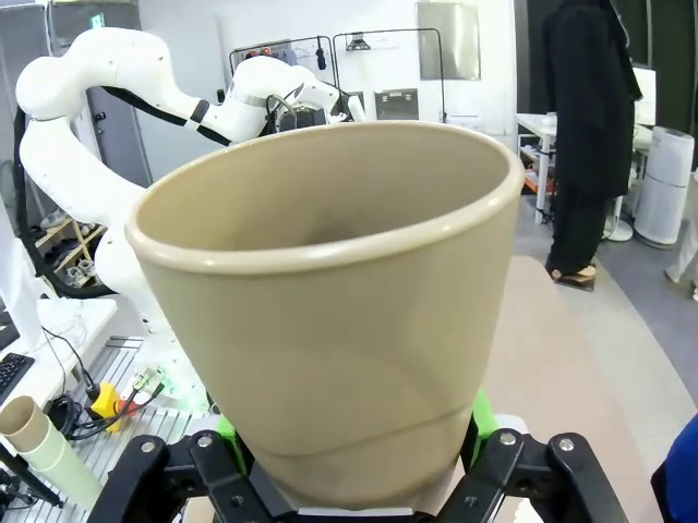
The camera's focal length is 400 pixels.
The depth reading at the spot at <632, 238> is 8.1 feet.
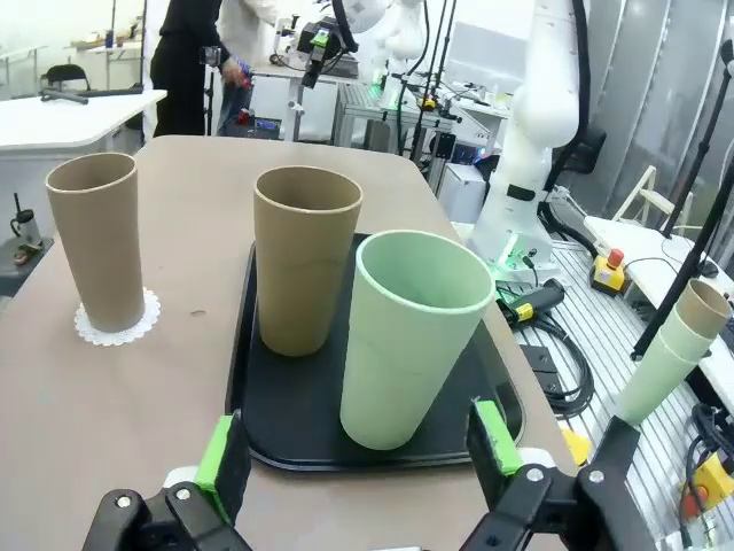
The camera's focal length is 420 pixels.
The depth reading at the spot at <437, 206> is 2.3 feet.
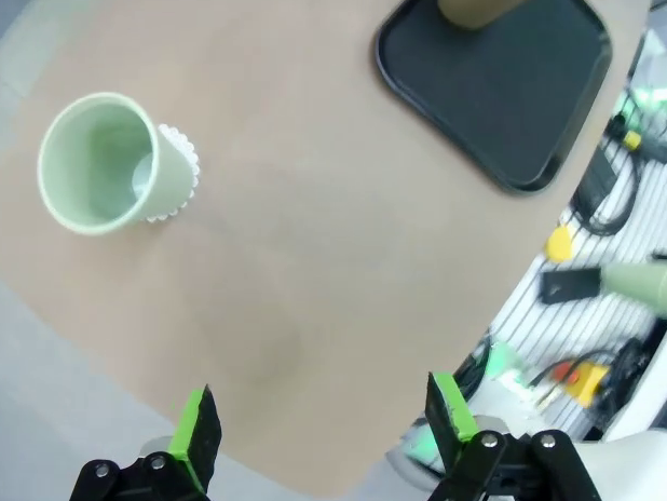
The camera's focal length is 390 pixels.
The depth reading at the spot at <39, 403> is 3.4 feet.
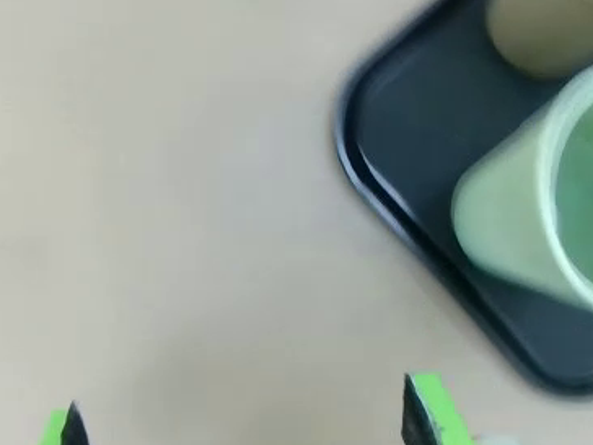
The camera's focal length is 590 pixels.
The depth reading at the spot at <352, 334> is 1.1 feet.
